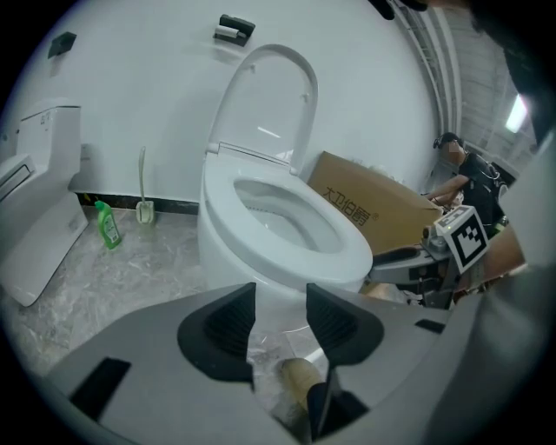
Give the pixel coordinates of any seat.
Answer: (x=347, y=254)
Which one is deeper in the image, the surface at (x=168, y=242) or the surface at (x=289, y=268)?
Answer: the surface at (x=168, y=242)
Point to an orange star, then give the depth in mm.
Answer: no orange star visible
